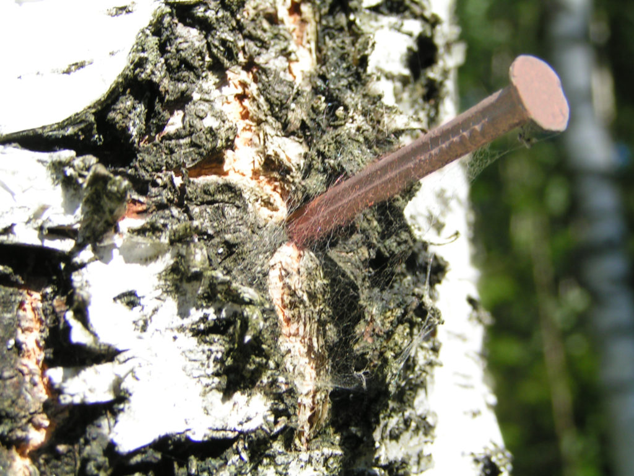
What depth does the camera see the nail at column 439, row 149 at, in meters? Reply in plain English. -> 0.104 m or so.
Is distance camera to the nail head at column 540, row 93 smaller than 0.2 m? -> Yes.
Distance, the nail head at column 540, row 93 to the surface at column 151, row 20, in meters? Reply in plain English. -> Just about 0.058 m.
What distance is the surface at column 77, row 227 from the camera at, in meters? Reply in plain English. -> 0.105 m, roughly.
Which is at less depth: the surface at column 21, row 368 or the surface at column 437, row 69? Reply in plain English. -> I'd say the surface at column 21, row 368.
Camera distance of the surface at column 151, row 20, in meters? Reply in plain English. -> I'd say 0.116 m.
